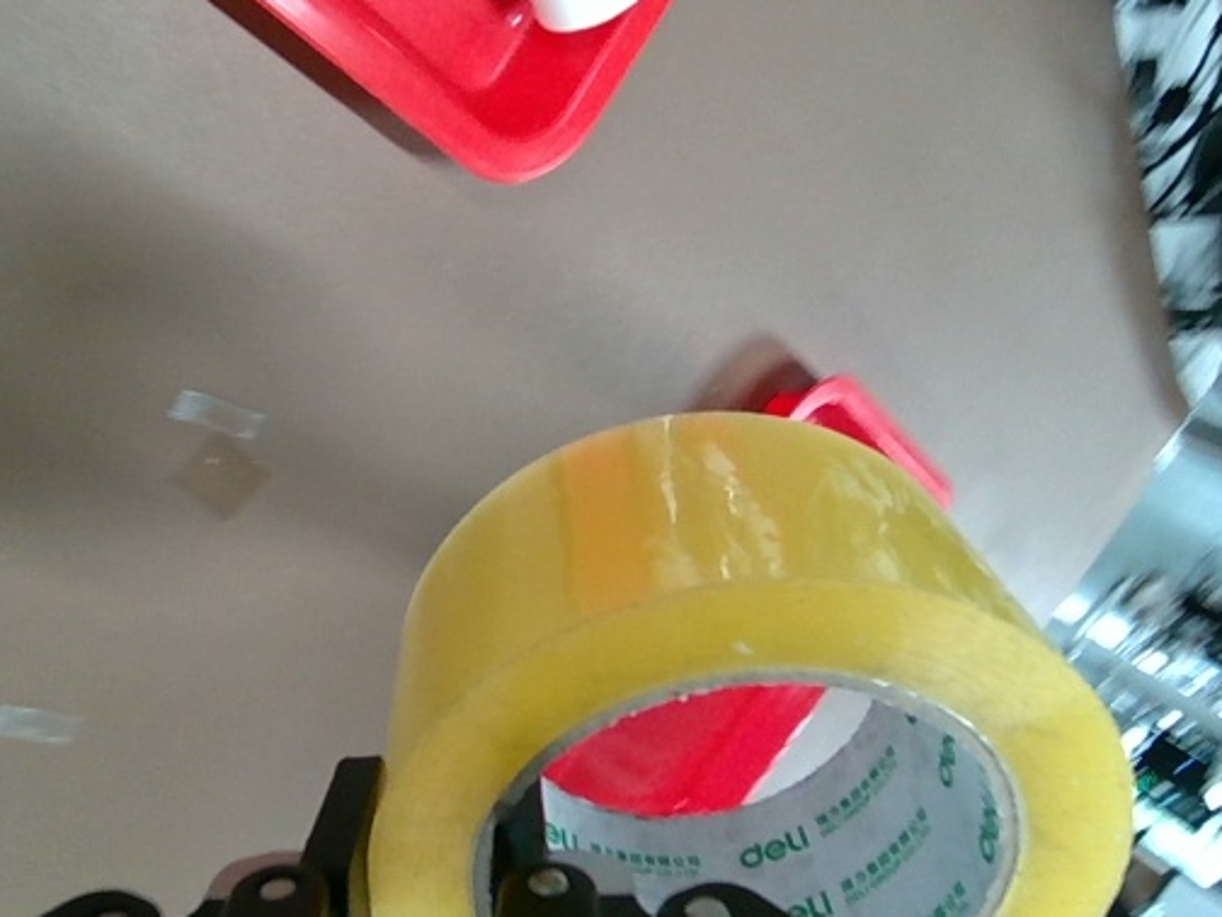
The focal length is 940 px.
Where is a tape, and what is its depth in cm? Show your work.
Location: (692, 554)
Endpoints: (393, 721), (1106, 718)
Span in the image = sqrt((1106 - 393)**2 + (721 - 718)**2) = 713 px
Real span ~ 9.8 cm
Distance from the camera = focal length * real span / span in the image = 940 * 9.8 / 713 = 12.9 cm
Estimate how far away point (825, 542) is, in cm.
12.4
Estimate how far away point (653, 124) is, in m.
0.375
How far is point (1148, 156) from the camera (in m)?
0.656
